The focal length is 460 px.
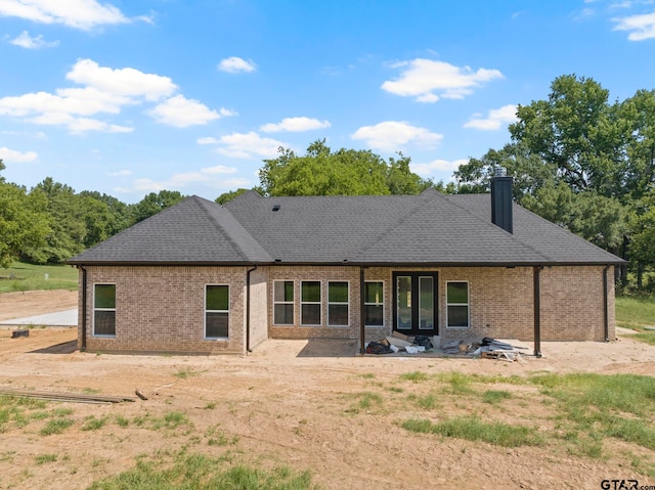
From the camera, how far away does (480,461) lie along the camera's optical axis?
676 centimetres

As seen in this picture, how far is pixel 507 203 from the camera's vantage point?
19266mm

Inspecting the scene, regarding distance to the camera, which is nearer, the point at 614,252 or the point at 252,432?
the point at 252,432

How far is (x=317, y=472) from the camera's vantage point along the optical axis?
6.50 meters

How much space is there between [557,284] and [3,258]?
52.1 metres

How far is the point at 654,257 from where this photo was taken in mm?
35344

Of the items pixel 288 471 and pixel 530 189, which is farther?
pixel 530 189

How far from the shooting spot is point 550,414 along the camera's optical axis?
347 inches

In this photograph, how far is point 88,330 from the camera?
50.5 feet

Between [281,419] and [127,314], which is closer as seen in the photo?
[281,419]

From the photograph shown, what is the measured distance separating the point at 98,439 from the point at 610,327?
1702cm

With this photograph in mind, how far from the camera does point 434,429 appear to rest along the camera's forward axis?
7.97 m

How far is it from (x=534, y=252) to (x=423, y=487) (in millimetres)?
10739

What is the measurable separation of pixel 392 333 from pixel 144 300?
8.56 metres

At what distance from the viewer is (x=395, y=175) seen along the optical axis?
62312 mm

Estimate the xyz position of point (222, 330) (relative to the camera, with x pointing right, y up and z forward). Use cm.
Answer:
(-339, -278, 1504)

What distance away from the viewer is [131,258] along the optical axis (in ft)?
49.6

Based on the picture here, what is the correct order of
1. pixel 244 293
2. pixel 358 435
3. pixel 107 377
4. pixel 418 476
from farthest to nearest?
pixel 244 293 → pixel 107 377 → pixel 358 435 → pixel 418 476

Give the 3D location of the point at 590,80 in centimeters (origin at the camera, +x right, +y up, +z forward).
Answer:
(2754, 1729, 4878)

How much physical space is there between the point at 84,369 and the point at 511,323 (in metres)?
13.9

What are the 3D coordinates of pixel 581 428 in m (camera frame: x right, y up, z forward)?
(4.37, -3.15, 7.99)

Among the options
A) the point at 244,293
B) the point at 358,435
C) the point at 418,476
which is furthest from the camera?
the point at 244,293

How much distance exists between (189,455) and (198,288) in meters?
8.49
